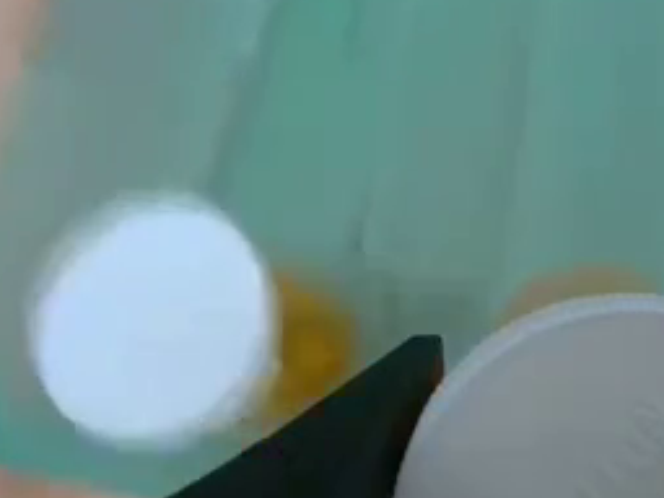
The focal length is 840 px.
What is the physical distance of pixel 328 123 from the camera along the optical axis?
23.7 centimetres

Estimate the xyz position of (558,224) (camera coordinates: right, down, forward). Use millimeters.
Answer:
(59, -6, 212)

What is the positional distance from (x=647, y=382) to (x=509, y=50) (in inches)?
6.73

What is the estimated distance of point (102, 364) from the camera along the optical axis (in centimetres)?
16.3

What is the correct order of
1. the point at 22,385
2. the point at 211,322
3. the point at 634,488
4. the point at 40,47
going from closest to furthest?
the point at 634,488, the point at 211,322, the point at 22,385, the point at 40,47

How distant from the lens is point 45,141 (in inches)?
10.30

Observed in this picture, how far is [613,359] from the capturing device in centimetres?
7.1

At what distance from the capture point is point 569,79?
219 mm

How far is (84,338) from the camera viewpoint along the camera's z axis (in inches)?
6.51

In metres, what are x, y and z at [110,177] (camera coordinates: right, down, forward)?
(-0.059, -0.020, 0.253)

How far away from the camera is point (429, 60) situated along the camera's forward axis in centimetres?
23.3

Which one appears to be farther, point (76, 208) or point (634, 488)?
point (76, 208)

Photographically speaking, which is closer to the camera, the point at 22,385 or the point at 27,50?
the point at 22,385

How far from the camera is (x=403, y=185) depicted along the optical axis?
227 mm

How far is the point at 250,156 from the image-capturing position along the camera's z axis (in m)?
0.24

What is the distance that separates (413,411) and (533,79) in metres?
0.16

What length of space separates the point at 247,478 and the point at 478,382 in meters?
0.02

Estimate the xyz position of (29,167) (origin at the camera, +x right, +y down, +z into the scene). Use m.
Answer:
(-0.082, -0.023, 0.261)

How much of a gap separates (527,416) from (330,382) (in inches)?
5.64

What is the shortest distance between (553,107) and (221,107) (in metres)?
0.09

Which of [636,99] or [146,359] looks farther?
[636,99]

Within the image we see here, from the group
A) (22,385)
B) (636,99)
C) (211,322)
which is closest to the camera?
(211,322)

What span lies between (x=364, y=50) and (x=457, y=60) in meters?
0.03
